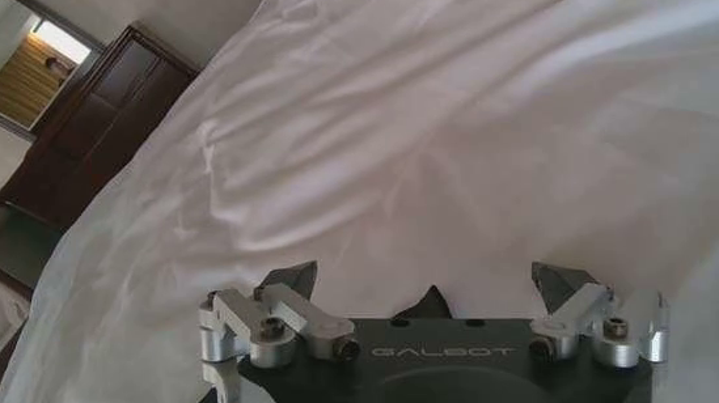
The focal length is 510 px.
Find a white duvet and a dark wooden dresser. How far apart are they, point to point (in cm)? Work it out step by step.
White duvet: pixel (576, 75), depth ≈ 26.6 cm
Dark wooden dresser: pixel (96, 126), depth ≈ 273.8 cm
Gap in the image plane ≈ 173.3 cm
Depth gap = 273.8 - 26.6 = 247.2 cm
Total distance = √(gap in the image plane² + depth gap²) = √(173.3² + 247.2²) = 301.9 cm
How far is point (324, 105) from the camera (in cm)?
53.0
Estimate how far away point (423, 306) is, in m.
0.25
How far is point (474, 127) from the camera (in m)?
0.31
